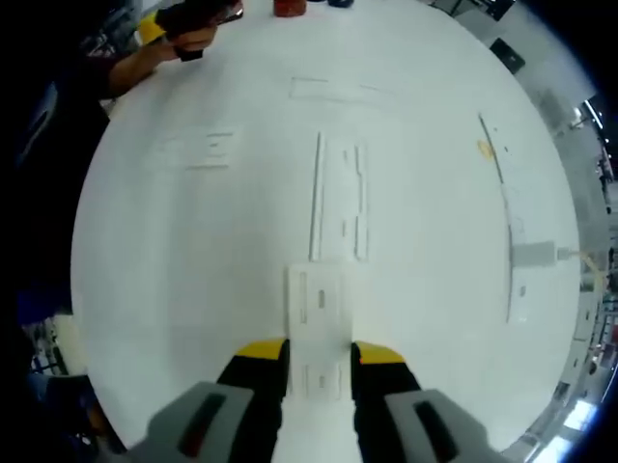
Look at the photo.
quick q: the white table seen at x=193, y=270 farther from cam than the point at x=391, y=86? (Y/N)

N

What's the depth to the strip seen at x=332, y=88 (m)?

0.157 meters

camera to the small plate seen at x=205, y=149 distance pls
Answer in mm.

141 millimeters

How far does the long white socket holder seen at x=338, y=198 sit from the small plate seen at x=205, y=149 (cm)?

12.2 centimeters

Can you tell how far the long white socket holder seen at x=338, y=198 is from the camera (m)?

0.143 meters

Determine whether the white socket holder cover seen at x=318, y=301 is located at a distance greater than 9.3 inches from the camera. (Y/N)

N

